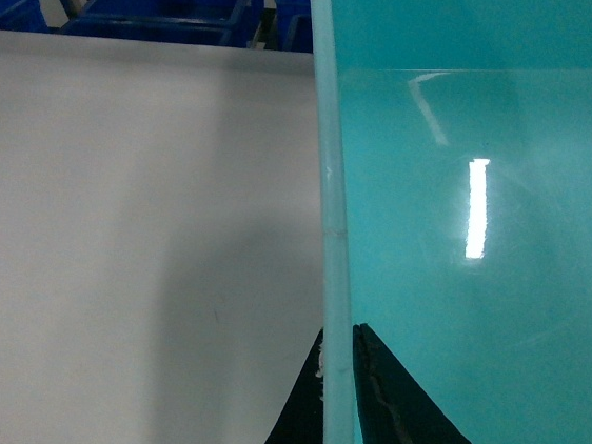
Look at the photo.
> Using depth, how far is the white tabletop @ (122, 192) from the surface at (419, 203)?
21.7 cm
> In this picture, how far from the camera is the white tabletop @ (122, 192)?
30.4 cm
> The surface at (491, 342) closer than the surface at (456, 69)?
yes
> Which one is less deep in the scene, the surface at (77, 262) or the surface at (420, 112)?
the surface at (420, 112)
